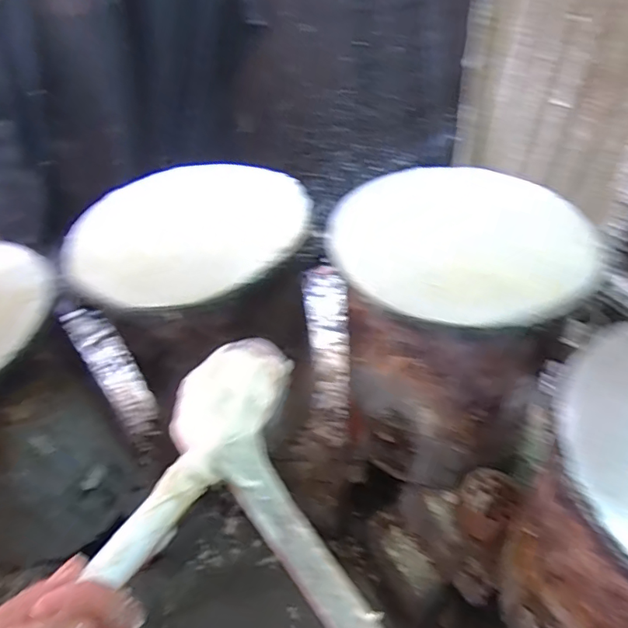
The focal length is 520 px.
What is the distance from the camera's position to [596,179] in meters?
1.122

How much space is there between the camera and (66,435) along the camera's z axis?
840mm

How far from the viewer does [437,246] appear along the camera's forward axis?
818 mm

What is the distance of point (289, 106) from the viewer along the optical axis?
166.9 centimetres

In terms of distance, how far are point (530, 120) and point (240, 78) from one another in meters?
0.899

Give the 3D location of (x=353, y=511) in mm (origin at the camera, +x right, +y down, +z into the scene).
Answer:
(95, 479, 1259)

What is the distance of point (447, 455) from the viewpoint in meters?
0.963

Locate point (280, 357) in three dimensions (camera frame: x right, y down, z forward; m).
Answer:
(-0.024, 0.031, 0.363)

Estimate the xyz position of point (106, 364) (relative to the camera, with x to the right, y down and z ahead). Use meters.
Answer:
(-0.625, 0.151, 1.568)

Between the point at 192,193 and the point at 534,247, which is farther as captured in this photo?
the point at 192,193

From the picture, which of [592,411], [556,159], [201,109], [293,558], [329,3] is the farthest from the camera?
[201,109]

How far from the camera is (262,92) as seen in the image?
1642 millimetres

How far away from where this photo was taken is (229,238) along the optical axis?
0.870 metres

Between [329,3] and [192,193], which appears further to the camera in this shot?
[329,3]

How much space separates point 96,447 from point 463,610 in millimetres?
838

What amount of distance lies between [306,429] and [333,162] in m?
1.017

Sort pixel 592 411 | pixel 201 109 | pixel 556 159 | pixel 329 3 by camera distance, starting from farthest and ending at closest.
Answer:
pixel 201 109, pixel 329 3, pixel 556 159, pixel 592 411

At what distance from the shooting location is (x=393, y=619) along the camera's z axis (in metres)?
1.173

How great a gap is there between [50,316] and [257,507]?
563mm

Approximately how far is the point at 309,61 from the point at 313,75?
1.70 inches

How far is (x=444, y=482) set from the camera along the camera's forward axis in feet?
3.230

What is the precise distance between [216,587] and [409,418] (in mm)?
769

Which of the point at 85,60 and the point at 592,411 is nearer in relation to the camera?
the point at 592,411
